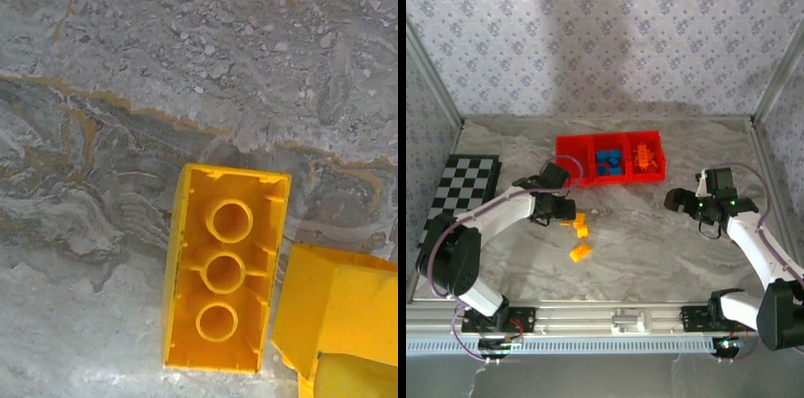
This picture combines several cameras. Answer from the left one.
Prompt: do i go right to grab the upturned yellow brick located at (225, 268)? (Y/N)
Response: Y

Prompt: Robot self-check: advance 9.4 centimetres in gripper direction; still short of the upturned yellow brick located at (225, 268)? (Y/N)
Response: N

